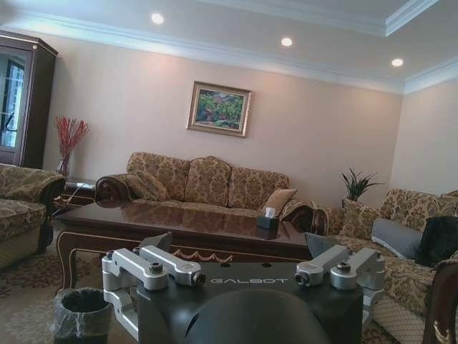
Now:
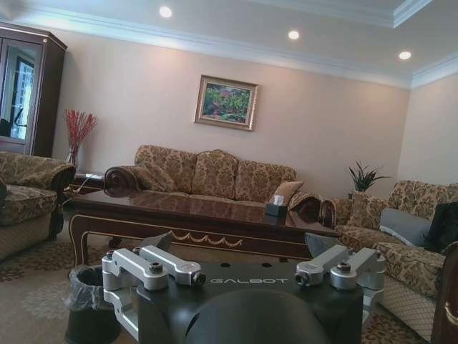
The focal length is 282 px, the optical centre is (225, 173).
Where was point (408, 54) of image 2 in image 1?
[401, 61]
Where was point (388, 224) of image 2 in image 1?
[379, 235]
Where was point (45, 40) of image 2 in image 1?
[35, 46]
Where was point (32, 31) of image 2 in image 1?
[21, 38]
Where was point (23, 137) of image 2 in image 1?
[13, 145]
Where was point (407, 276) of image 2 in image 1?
[397, 292]
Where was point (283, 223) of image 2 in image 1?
[274, 235]
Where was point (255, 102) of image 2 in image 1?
[248, 109]
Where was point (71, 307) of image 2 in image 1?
[55, 334]
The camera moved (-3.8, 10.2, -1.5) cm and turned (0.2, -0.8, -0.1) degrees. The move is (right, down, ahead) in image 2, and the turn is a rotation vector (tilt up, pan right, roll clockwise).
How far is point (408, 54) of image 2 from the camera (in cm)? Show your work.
Same point in image 1: (401, 61)
Lens distortion: small
Without the rotation = (401, 61) rotated by (-0.2, 0.8, 0.1) degrees = (406, 61)
Shift in y = 61 − 54 = 7 px, too small to triangulate
Estimated depth ≈ 345.5 cm
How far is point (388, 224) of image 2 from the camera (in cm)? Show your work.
Same point in image 1: (379, 235)
Lens distortion: small
Without the rotation = (379, 235) rotated by (-0.2, 0.8, 0.1) degrees = (384, 237)
Shift in y = 237 − 224 = 13 px
Pixels from centre = 237 − 173 = 64 px
Depth = (focal length × move down − pixels from centre × move ahead) / shift = (282 × 10.2 − 64 × (-1.5)) / 13 = (2876.4 − (-96)) / 13 = 2972.4 / 13 = 228.6 cm
